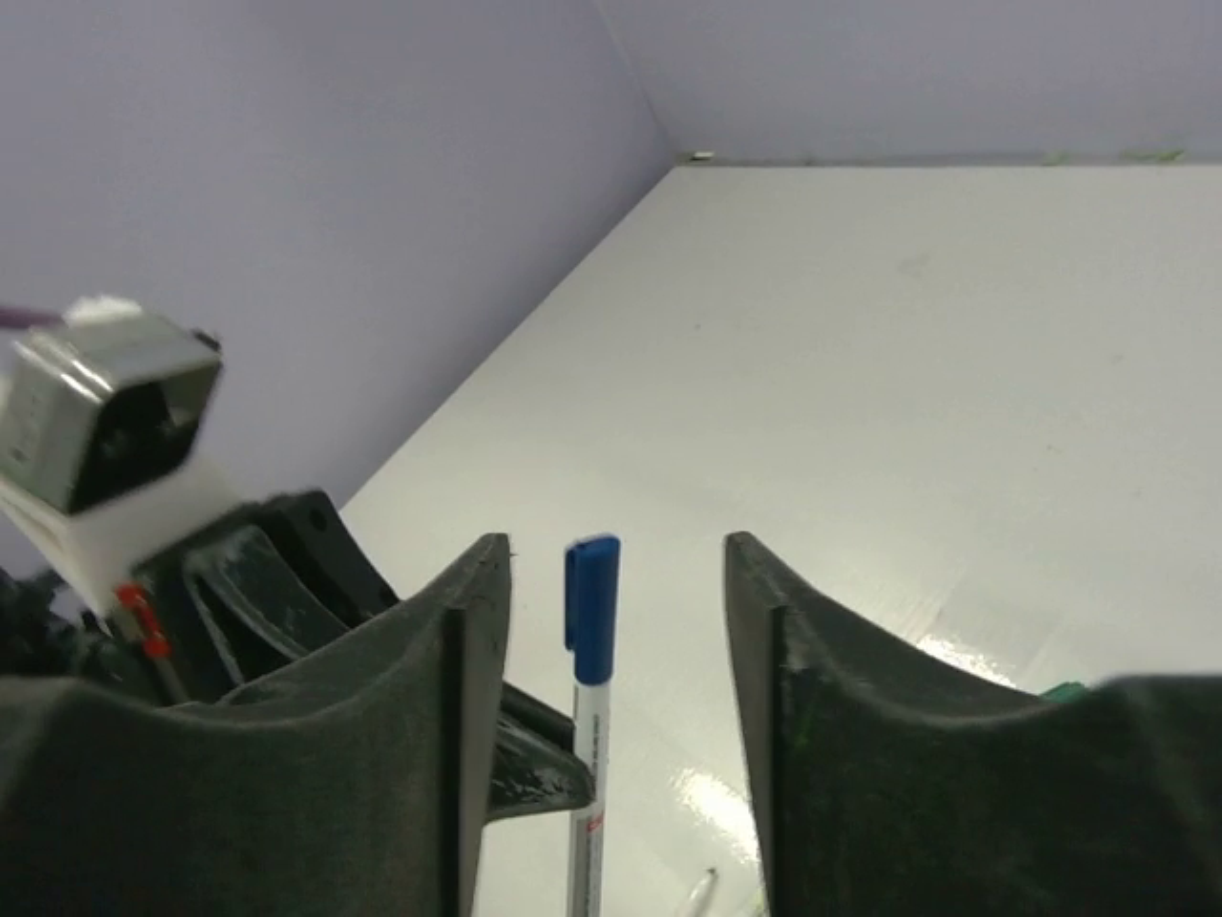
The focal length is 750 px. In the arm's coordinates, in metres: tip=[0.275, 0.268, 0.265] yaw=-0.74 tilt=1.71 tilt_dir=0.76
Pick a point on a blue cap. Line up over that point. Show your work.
Blue cap: at (592, 562)
Going straight down, the gripper lands at: (919, 913)
Offset right in the picture ~ -0.020 m
Offset up in the picture ~ 0.021 m
Picture right, in the arm's axes = (cos(yaw), sin(yaw)) = (cos(-0.74), sin(-0.74)) = (0.738, -0.674)
Picture up, in the arm's axes = (-sin(yaw), cos(yaw)) = (0.674, 0.738)
Move = offset right * picture right + offset up * picture up = -0.020 * (0.738, -0.674) + 0.021 * (0.674, 0.738) = (-0.001, 0.029) m
Goal = tip + move = (0.275, 0.268) + (-0.001, 0.029) = (0.274, 0.297) m
Length of the move = sqrt((-0.001)**2 + 0.029**2) = 0.029 m
Lined up to begin with (within 0.02 m)? 0.029 >= 0.02, so no
